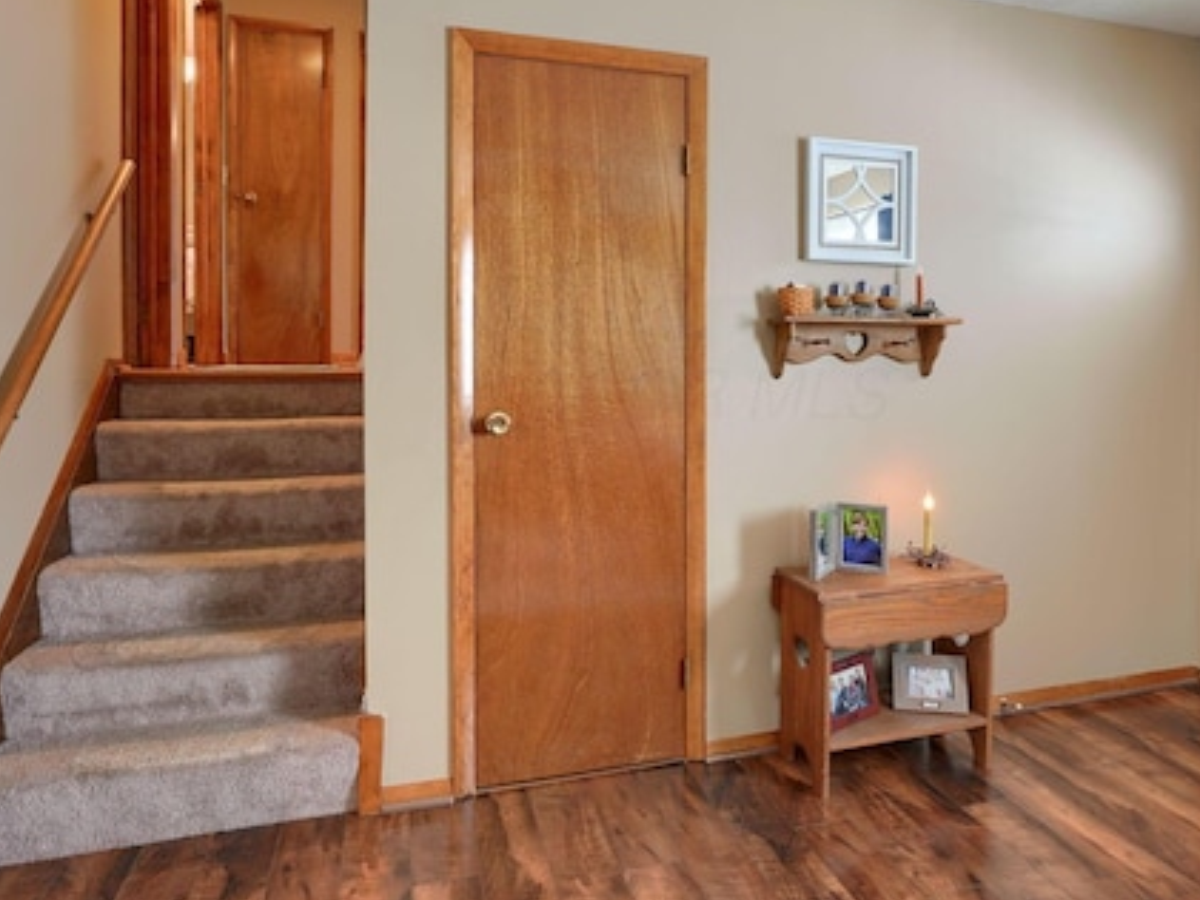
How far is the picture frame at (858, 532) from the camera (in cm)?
259.8
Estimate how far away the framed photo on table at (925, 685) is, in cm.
264.0
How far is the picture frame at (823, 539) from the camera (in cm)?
255.9
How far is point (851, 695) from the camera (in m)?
2.559
